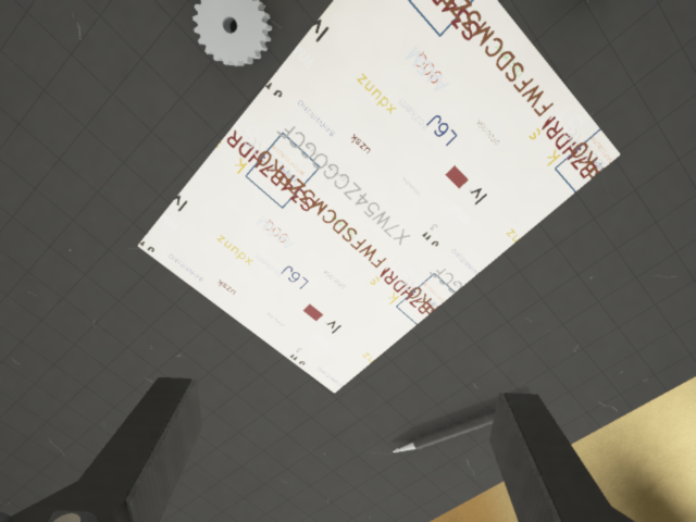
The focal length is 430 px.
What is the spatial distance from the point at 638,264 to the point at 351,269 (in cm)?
22.5

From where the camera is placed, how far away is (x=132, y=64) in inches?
11.22

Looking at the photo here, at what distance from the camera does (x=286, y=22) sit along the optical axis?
273 millimetres

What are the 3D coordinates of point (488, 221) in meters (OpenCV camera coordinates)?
(0.106, -0.030, 0.324)

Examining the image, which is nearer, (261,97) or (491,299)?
(261,97)

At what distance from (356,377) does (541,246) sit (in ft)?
0.63

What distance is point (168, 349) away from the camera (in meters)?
0.38

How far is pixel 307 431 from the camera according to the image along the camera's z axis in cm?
41.4

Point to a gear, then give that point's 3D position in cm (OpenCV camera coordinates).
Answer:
[220,29], at (-7.8, -14.0, 26.1)

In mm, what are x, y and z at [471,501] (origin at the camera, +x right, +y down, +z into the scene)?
(514, 1002, 1790)

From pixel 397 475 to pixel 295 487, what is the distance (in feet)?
0.35

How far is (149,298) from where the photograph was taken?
35.7cm

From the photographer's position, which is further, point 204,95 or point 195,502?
point 195,502

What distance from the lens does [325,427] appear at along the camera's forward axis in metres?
0.41

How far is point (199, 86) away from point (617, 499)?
220.2 cm

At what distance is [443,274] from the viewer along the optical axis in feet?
1.12

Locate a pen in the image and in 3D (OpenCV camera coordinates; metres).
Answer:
[449,432], at (0.094, 0.159, 0.399)

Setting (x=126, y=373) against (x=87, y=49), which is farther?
(x=126, y=373)

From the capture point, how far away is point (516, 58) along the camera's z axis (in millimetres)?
279
